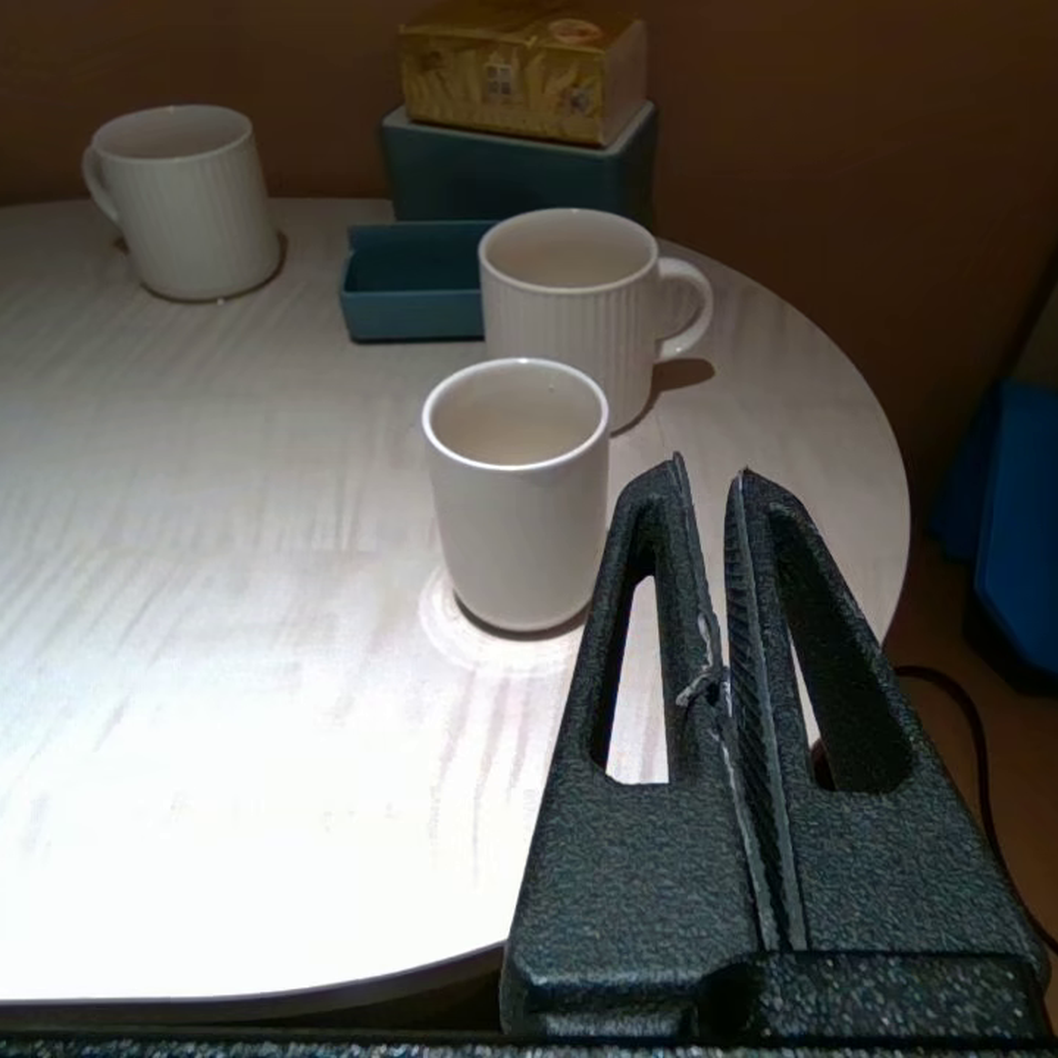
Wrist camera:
**how far is the cup near 174,166 from the gold box near 526,68 in real life
[A] 5.2 inches
[B] 8.5 inches
[C] 3.1 inches**
[B] 8.5 inches

**Determine the physical width of the cup near 174,166.
[A] 2.3 inches
[B] 1.4 inches
[C] 3.7 inches**
[C] 3.7 inches

**Depth estimate for the gold box near 526,68, please.
[A] 13.0 inches
[B] 7.6 inches
[C] 22.1 inches**
[C] 22.1 inches

**What is the distance between the camera and the cup near 174,166?
[A] 14.5 inches
[B] 32.6 inches
[C] 21.7 inches
[D] 49.0 inches**
[C] 21.7 inches

